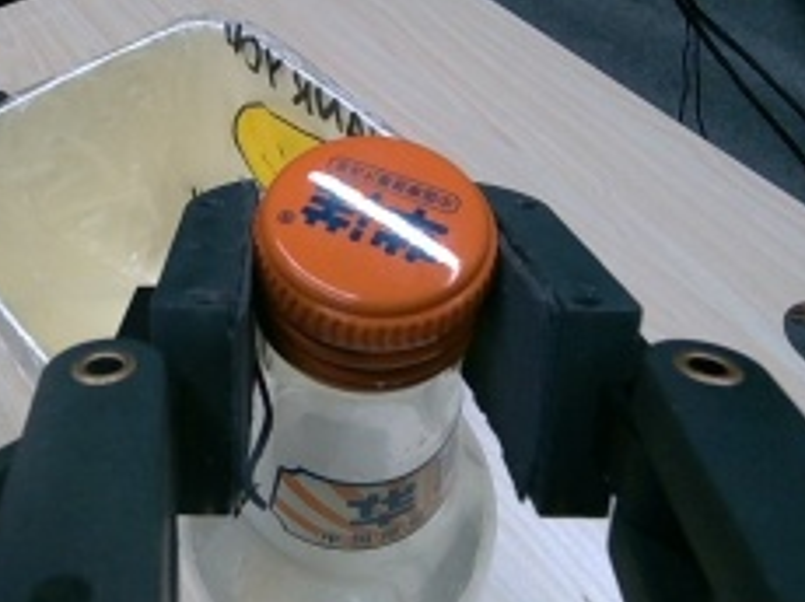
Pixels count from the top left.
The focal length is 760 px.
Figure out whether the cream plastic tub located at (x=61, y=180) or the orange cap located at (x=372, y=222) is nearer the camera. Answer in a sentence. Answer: Between the orange cap located at (x=372, y=222) and the cream plastic tub located at (x=61, y=180), the one more in the foreground is the orange cap.
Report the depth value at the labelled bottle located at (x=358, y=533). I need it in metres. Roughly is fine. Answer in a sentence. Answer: In this image, the depth of the labelled bottle located at (x=358, y=533) is roughly 0.10 metres.
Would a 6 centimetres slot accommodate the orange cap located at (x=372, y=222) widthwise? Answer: yes
